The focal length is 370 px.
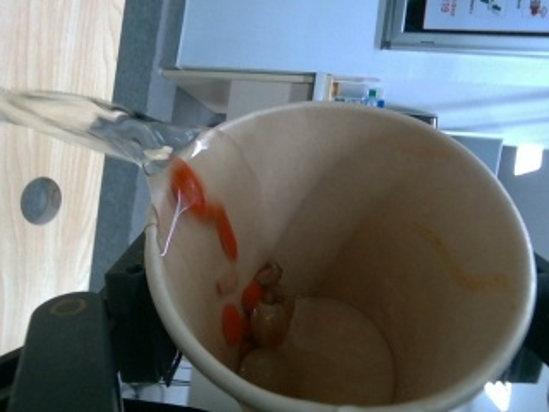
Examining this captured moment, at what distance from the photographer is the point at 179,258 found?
8.2cm

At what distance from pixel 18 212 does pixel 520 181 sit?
2344 millimetres

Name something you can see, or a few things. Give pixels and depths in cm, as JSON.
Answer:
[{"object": "framed sign", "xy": [503, 21], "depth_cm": 126.0}]

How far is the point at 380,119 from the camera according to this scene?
3.72 inches

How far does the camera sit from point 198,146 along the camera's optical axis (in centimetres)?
8.7

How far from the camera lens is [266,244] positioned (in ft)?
0.426

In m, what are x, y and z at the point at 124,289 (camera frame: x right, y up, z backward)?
(-0.029, -0.016, -0.072)

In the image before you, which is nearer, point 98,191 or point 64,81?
point 64,81

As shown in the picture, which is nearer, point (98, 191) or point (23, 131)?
point (23, 131)

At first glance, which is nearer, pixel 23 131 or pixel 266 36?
pixel 23 131

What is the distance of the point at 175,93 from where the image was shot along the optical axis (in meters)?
1.711

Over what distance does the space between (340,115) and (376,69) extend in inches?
55.94

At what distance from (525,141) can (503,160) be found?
0.183 meters

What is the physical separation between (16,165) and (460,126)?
188.6cm

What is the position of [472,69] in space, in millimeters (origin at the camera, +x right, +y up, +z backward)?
(708, 487, -1305)

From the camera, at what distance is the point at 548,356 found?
68 millimetres

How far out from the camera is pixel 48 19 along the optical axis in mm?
366

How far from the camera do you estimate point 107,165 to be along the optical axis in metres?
1.342
